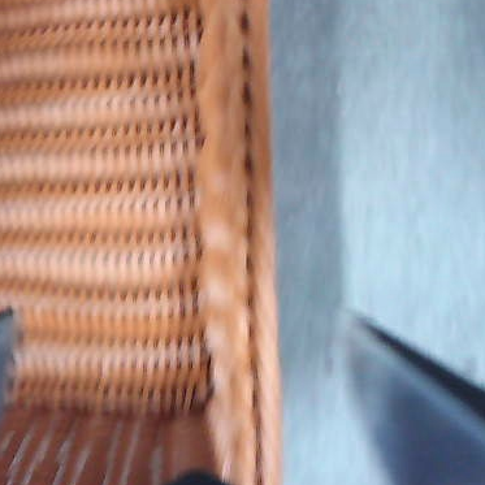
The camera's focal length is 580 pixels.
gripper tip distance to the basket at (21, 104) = 0.163 m
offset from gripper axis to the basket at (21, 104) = left by 0.074 m, up by 0.022 m
